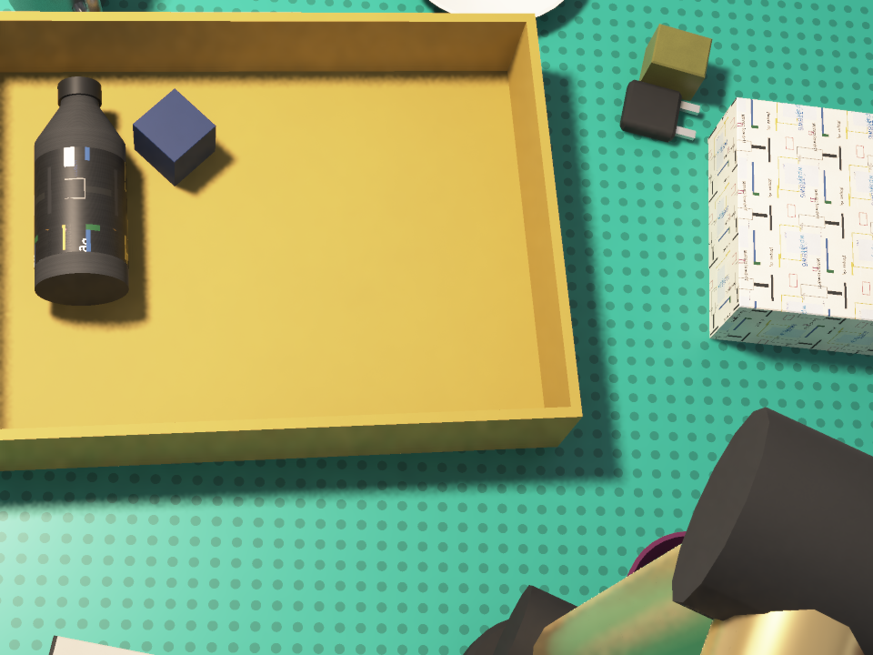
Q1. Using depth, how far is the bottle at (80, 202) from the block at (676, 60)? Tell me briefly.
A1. Looks like 17.7 inches.

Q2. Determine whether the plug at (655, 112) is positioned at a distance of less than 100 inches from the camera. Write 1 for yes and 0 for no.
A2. 1

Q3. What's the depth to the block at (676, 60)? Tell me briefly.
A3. 46.3 inches, roughly.

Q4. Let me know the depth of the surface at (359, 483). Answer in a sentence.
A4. I'd say 42.3 inches.

